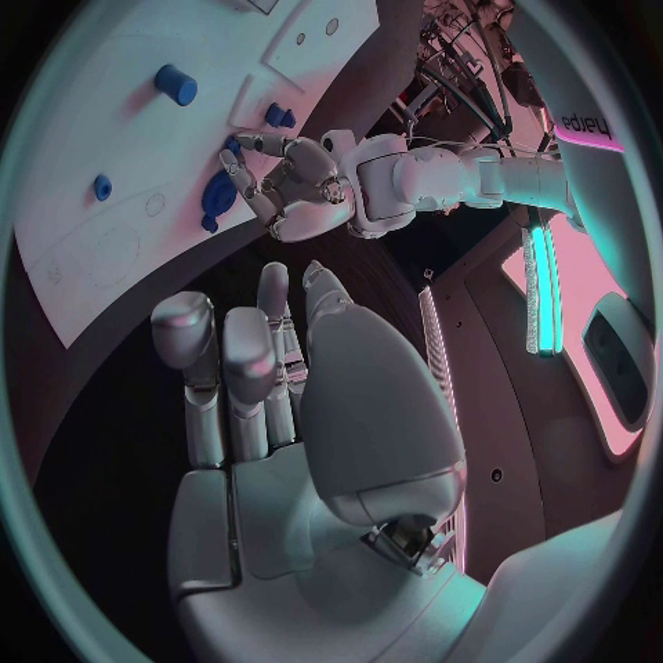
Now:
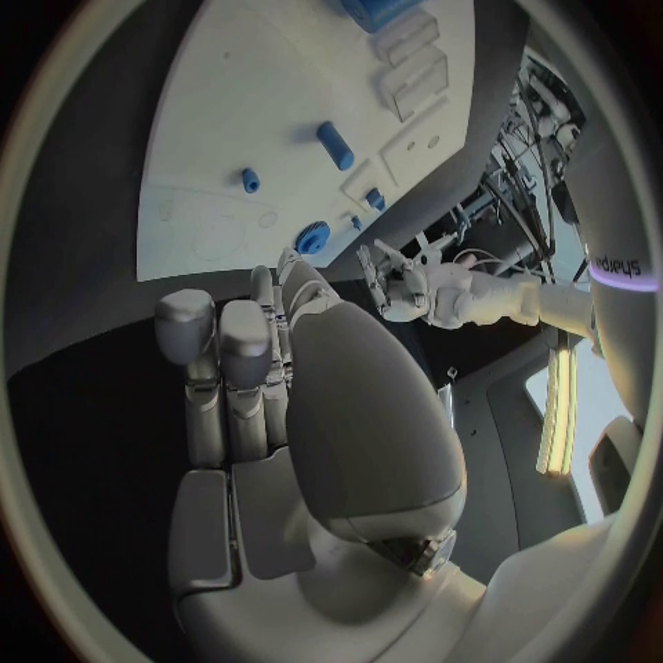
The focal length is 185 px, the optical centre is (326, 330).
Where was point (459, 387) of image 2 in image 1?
[437, 285]
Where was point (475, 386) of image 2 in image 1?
[453, 280]
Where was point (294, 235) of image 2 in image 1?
[197, 201]
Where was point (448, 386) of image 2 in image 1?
[426, 288]
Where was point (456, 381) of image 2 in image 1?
[434, 281]
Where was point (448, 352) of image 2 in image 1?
[419, 254]
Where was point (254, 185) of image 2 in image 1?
[107, 188]
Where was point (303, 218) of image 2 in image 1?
[194, 179]
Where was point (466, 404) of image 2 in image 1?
[447, 299]
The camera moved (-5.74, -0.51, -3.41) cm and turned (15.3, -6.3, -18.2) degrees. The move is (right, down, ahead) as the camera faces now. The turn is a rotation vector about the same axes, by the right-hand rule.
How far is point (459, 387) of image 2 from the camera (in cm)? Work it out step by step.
Same point in image 1: (437, 285)
Lens distortion: too large to triangulate
Estimated depth ≈ 245.5 cm
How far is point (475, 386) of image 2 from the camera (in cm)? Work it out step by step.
Same point in image 1: (453, 280)
Lens distortion: too large to triangulate
Estimated depth ≈ 219.6 cm
